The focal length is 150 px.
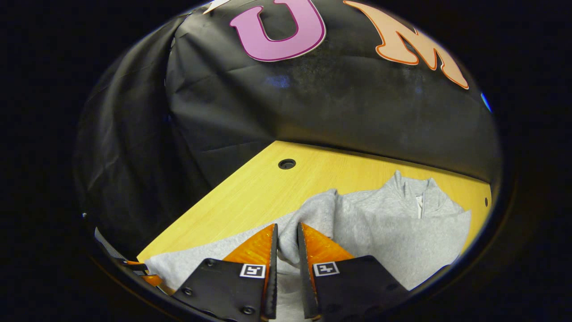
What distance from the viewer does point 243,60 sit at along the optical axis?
1.023ft

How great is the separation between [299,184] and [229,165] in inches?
15.08

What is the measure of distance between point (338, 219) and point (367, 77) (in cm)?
37.5

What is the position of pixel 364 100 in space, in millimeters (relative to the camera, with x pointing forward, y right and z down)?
(309, 210, -196)

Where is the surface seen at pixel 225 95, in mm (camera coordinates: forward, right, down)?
(426, -219, -282)

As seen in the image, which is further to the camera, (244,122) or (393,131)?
(244,122)

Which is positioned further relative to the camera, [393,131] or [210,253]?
[393,131]

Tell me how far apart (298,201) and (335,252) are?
249 mm

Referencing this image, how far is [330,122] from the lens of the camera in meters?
0.40

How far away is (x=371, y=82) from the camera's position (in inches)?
10.38

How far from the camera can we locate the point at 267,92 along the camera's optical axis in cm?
38.4

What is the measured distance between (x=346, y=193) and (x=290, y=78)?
1.181 feet

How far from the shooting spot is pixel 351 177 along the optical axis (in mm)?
353

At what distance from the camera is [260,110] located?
0.46 metres

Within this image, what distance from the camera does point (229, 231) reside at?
0.886 feet

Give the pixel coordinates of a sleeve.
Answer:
[313,214]

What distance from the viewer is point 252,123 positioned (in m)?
0.50

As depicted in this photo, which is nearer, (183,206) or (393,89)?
(393,89)
